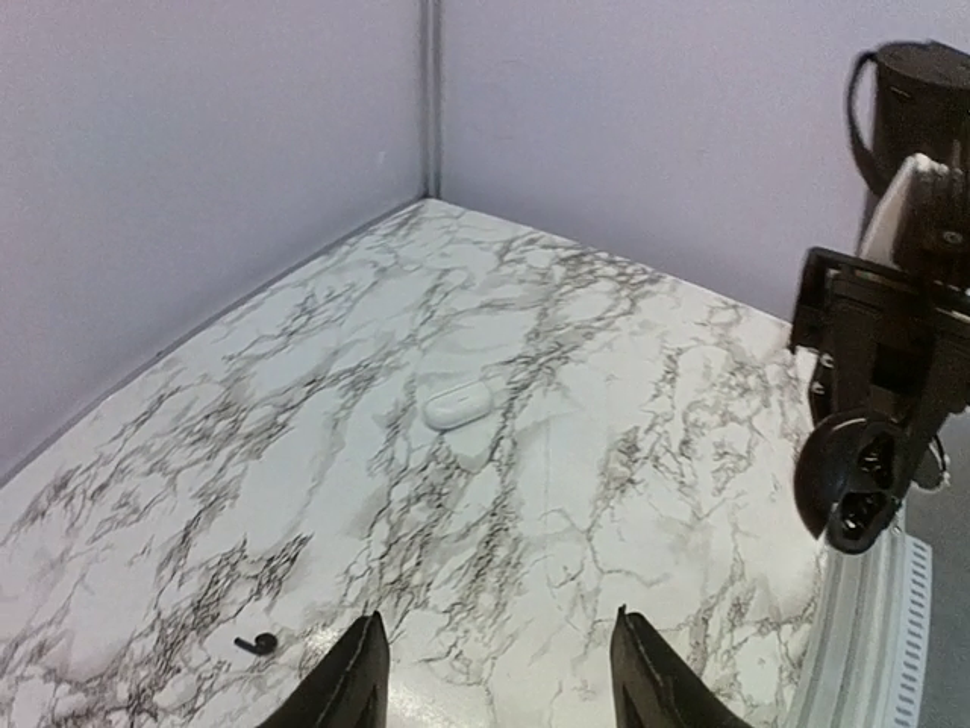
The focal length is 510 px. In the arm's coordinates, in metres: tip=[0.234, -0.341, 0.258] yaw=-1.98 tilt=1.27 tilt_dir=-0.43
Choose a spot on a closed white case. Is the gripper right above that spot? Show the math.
Closed white case: pixel (455, 405)
Going straight down, the gripper lands: below the picture
Offset right in the picture ~ -0.023 m
Offset up in the picture ~ 0.290 m
Picture right, in the arm's axes = (cos(yaw), sin(yaw)) = (cos(-1.98), sin(-1.98)) = (-0.398, -0.917)
Picture up, in the arm's axes = (-sin(yaw), cos(yaw)) = (0.917, -0.398)
Move = offset right * picture right + offset up * picture up = -0.023 * (-0.398, -0.917) + 0.290 * (0.917, -0.398) = (0.275, -0.094) m
Target = tip + move = (0.234, -0.341) + (0.275, -0.094) = (0.509, -0.435) m
Distance to move = sqrt(0.275**2 + (-0.094)**2) = 0.291 m
Lined up (within 0.02 m)? 0.291 >= 0.02, so no
